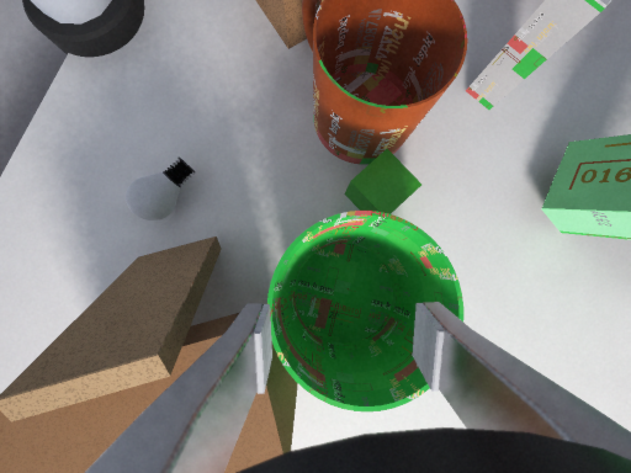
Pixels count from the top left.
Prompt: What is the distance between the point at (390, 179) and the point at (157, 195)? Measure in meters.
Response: 0.168 metres

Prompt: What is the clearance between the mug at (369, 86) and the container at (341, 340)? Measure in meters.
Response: 0.058 metres

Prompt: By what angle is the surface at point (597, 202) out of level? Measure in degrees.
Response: 60°

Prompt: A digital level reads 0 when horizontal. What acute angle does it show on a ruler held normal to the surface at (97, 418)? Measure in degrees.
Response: 90°

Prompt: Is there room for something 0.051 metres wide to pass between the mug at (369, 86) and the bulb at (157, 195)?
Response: yes

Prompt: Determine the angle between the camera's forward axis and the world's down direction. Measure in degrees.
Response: 6°

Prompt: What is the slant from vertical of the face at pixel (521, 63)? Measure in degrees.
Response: 0°

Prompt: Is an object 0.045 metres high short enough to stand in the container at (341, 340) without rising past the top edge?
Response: yes

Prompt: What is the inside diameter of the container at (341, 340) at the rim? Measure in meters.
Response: 0.092 metres

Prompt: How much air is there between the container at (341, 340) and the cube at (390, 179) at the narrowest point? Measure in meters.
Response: 0.016 metres

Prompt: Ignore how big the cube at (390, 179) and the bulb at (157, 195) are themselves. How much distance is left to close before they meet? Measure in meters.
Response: 0.119 metres

